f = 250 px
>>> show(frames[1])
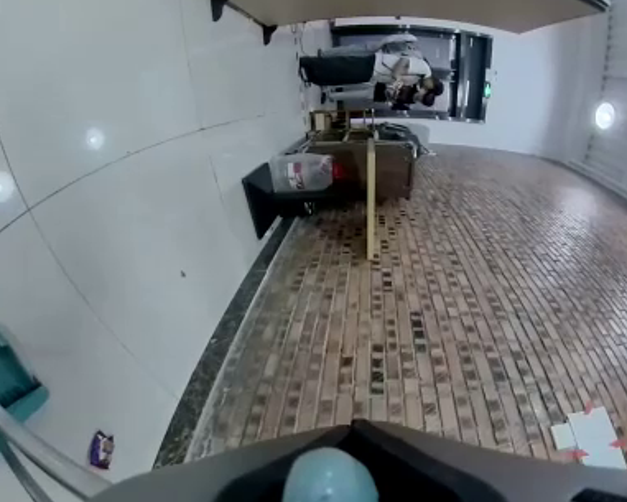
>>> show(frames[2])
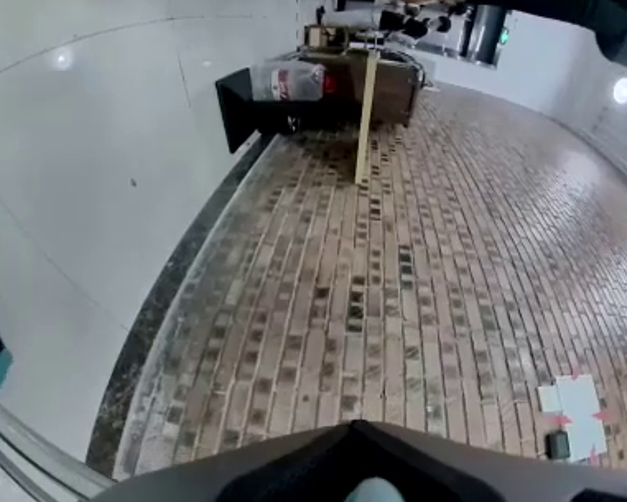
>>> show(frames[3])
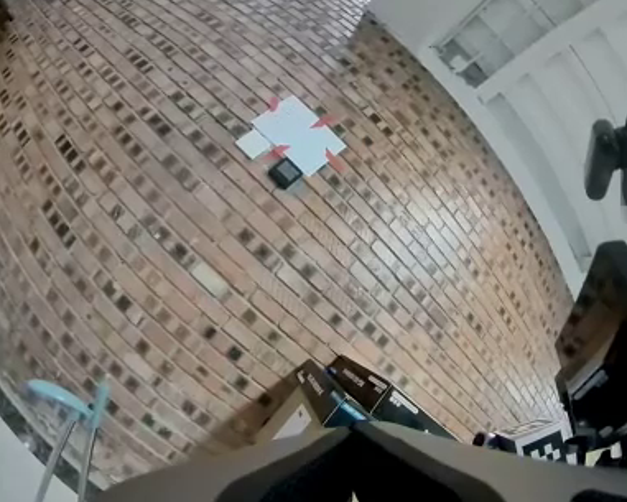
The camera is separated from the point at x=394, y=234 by 0.9 m.
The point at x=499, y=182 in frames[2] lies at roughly 1.4 m from the camera.
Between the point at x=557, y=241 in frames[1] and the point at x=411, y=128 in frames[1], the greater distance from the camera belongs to the point at x=411, y=128 in frames[1].
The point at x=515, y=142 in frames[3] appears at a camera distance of 1.2 m.
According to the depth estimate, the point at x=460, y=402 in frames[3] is 0.8 m from the camera.
